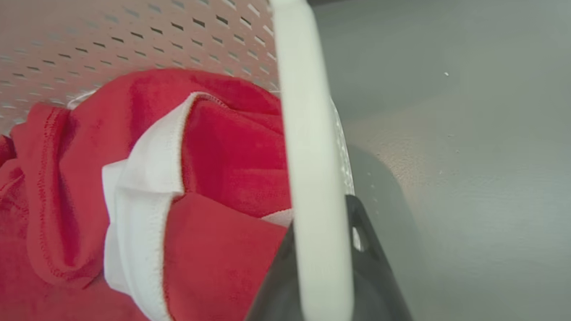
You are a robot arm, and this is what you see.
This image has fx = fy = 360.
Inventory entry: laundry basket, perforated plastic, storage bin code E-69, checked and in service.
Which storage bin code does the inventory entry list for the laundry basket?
The entry lists storage bin code E-69.
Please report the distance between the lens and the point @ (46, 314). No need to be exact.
Roughly 9 inches
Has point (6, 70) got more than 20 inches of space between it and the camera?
No
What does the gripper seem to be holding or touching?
Apparently the basket's rim
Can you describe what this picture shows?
A close view looks down on a pale perforated basket holding red fabric with white parts, on a plain grey surface, with a dark gripper at the basket's rim.
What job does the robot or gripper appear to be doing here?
Handling a laundry basket
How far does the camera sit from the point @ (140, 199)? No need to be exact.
Roughly 6 inches
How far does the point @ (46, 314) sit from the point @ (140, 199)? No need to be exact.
Roughly 6 inches
